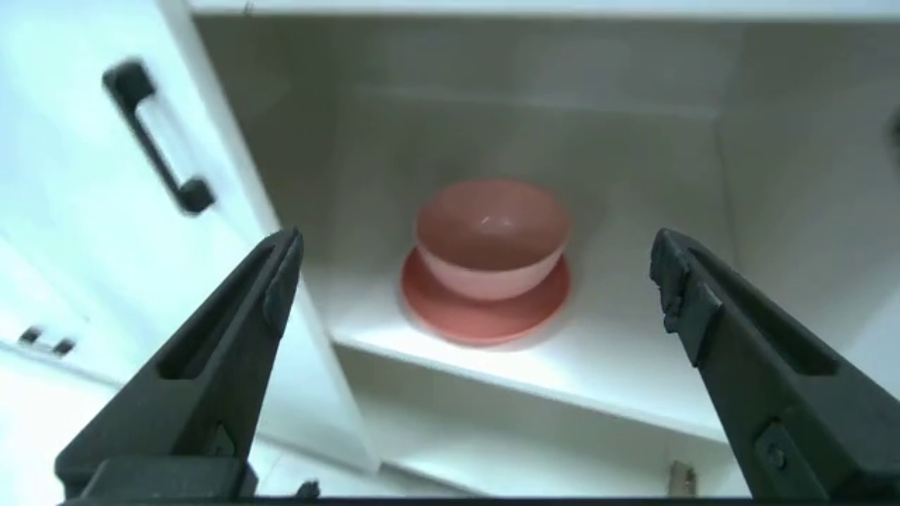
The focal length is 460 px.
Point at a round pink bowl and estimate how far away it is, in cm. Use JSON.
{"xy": [495, 224], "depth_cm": 47.4}
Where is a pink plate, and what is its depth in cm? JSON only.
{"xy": [476, 322], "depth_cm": 41.2}
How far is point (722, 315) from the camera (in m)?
0.092
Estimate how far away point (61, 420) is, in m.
0.866
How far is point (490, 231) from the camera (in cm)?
47.6
